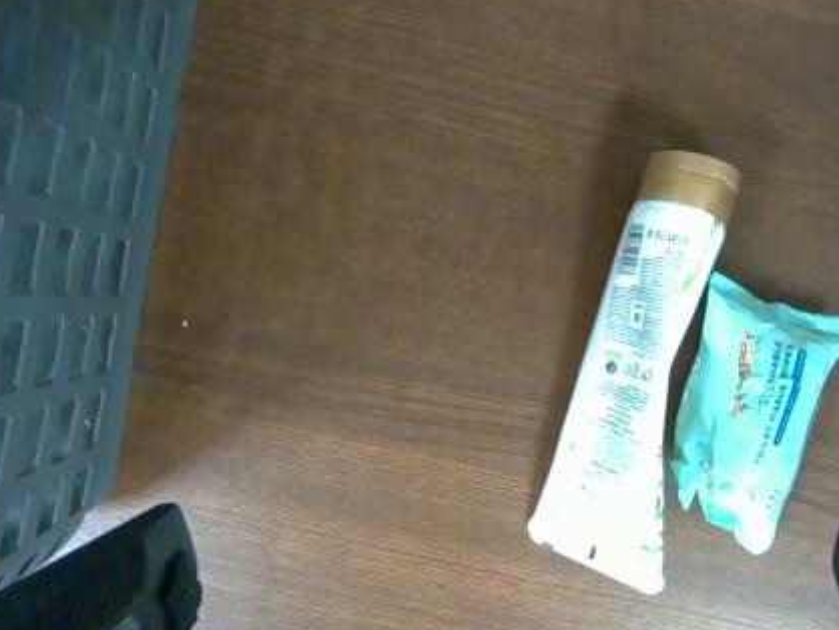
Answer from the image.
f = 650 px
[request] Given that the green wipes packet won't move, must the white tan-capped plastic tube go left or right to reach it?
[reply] right
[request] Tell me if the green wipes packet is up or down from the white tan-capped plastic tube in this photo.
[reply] up
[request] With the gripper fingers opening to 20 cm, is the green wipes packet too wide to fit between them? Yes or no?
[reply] no
